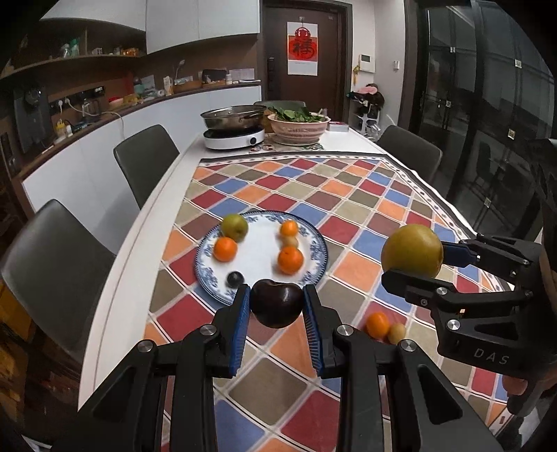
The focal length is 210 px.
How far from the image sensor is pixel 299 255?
313 mm

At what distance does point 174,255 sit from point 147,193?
51.0 centimetres

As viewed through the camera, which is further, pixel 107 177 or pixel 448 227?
pixel 107 177

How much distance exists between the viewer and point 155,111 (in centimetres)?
128.2

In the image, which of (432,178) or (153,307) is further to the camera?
(432,178)

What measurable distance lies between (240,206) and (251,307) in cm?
37.4

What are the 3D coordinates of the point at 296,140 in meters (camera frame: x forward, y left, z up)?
(0.737, -0.077, 0.358)

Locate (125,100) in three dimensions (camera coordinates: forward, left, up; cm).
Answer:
(118.6, 126.7, 114.7)

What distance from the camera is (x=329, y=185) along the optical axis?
20.88 inches

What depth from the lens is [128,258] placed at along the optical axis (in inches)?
13.77

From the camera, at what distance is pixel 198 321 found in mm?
262

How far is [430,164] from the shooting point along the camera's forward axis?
612 mm

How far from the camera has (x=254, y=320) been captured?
0.876 feet

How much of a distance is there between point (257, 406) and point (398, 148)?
97.0cm

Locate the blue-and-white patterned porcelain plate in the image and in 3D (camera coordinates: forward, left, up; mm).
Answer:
[315,252], at (344, -64, -26)

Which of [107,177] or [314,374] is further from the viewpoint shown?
[107,177]

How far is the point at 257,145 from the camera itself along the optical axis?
78.2 cm

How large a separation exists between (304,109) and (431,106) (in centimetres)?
140.0
